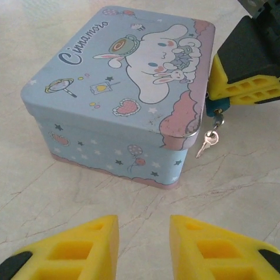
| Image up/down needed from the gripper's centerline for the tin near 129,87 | up |
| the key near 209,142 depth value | 9.2 inches |
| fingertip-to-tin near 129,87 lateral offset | left: 0.4 inches |
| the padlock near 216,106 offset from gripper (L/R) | right: 2.7 inches |
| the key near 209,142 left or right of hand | right |
